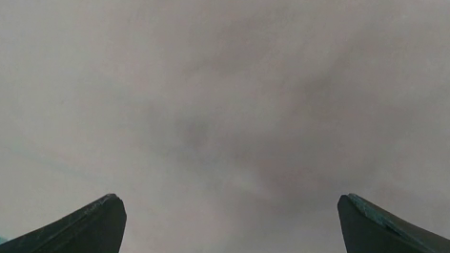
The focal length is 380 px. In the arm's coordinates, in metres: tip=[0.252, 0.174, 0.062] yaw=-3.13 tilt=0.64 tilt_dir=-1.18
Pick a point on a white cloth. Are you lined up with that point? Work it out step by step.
White cloth: pixel (231, 75)
Going straight down, the gripper lands at: (258, 164)
Error right in the picture ≈ -0.013 m
Error up in the picture ≈ 0.045 m
Picture right, in the arm's axes = (cos(yaw), sin(yaw)) = (cos(-3.13), sin(-3.13)) = (-1.000, -0.012)
Picture up, in the arm's axes = (-sin(yaw), cos(yaw)) = (0.012, -1.000)
Move = error right × picture right + error up × picture up = -0.013 × (-1.000, -0.012) + 0.045 × (0.012, -1.000) = (0.014, -0.045) m
New position = tip + move = (0.252, 0.174) + (0.014, -0.045) = (0.266, 0.129) m
Length of the move = √(0.014² + (-0.045)²) = 0.047 m
Lined up (within 0.02 m)? 0.047 ≥ 0.02, so no
